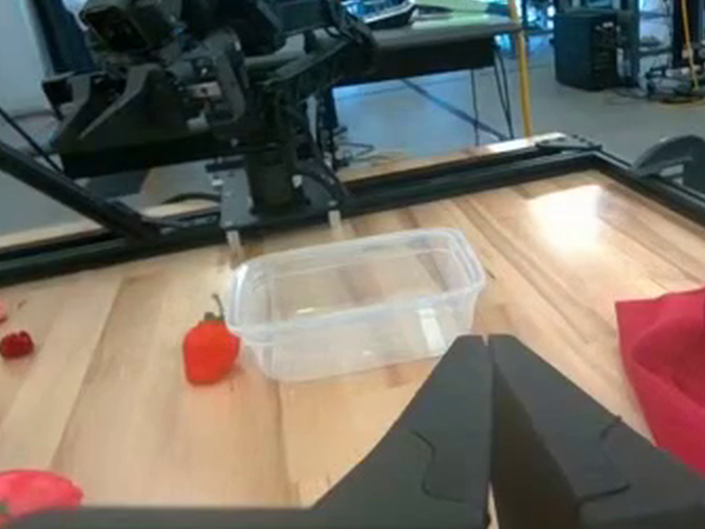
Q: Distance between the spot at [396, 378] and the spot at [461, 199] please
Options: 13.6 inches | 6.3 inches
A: 13.6 inches
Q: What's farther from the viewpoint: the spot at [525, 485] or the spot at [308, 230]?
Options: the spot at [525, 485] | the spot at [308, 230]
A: the spot at [308, 230]
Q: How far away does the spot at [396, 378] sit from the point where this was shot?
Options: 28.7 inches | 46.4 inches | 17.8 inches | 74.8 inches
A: 17.8 inches
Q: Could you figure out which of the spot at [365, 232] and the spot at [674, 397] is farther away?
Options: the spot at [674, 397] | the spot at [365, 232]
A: the spot at [365, 232]
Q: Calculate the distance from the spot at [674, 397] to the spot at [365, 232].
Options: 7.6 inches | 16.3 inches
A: 16.3 inches
